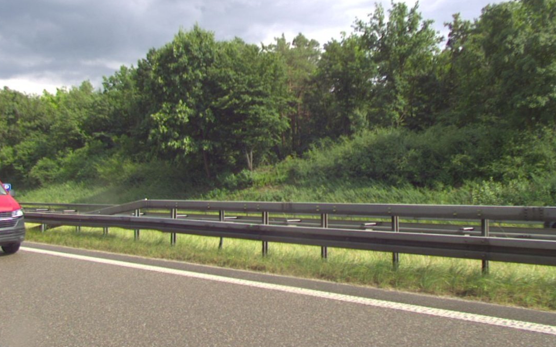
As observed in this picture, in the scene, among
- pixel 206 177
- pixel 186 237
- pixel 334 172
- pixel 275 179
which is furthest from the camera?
pixel 206 177

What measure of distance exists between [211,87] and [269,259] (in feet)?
120

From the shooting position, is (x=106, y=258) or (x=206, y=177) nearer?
(x=106, y=258)

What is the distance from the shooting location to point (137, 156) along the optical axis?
62.2m

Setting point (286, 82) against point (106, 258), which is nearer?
point (106, 258)

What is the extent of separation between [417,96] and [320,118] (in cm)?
921

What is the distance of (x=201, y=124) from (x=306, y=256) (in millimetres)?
35641

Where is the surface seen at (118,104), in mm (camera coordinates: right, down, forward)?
(-21708, -9131, 69256)

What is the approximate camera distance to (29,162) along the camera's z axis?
7038 centimetres

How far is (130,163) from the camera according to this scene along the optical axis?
59008 mm

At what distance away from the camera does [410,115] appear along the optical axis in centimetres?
5116

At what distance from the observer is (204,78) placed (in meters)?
44.9

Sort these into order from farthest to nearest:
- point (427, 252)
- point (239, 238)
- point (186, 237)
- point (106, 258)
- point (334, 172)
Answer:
1. point (334, 172)
2. point (186, 237)
3. point (106, 258)
4. point (239, 238)
5. point (427, 252)

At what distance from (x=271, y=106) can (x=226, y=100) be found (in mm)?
6103

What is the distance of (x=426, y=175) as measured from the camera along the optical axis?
3457 centimetres

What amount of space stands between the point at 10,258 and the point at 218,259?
470 cm

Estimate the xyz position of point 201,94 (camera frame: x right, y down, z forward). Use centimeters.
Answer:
(-654, -657, 4398)

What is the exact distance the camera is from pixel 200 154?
163 ft

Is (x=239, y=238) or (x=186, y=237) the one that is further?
(x=186, y=237)

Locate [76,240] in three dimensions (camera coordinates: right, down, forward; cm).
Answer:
(-505, 163, 1264)

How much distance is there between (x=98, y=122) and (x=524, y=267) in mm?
66016

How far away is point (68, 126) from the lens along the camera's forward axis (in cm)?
6889

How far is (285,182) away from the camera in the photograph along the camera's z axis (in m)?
42.3
